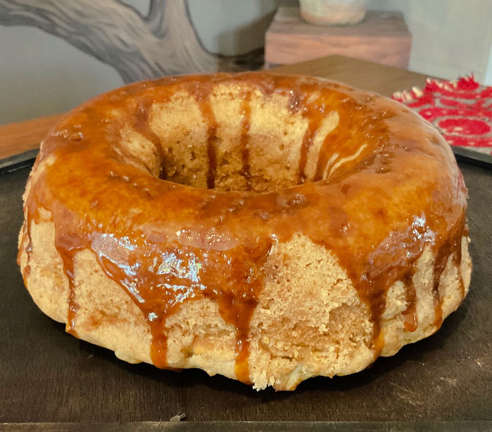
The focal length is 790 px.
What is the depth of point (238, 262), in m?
0.413
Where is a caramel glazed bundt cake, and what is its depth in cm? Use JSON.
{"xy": [245, 227], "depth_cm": 41.6}
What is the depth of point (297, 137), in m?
0.565
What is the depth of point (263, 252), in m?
0.414
